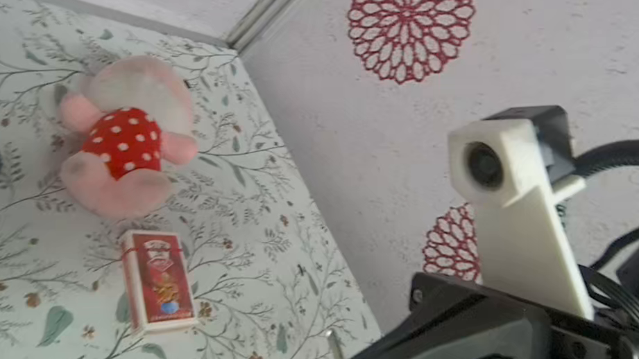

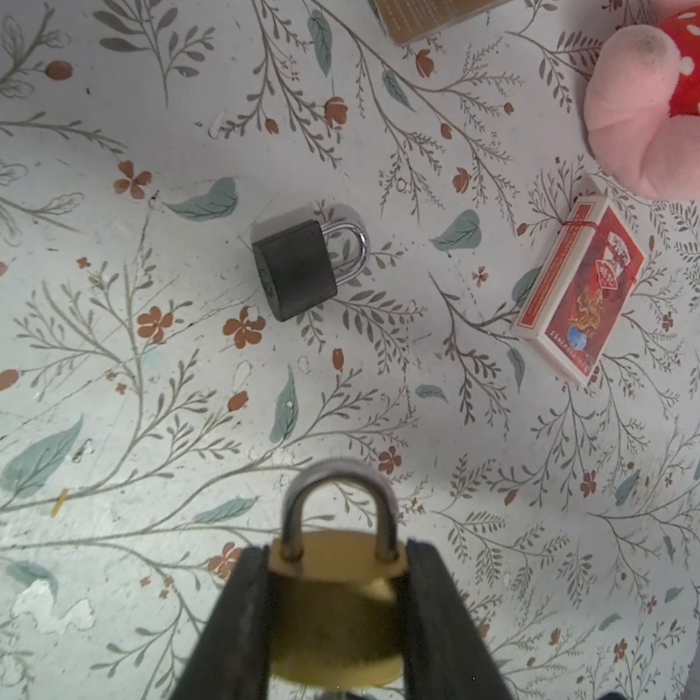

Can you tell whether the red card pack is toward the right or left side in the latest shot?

Right

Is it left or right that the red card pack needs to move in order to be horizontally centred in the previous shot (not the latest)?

Right

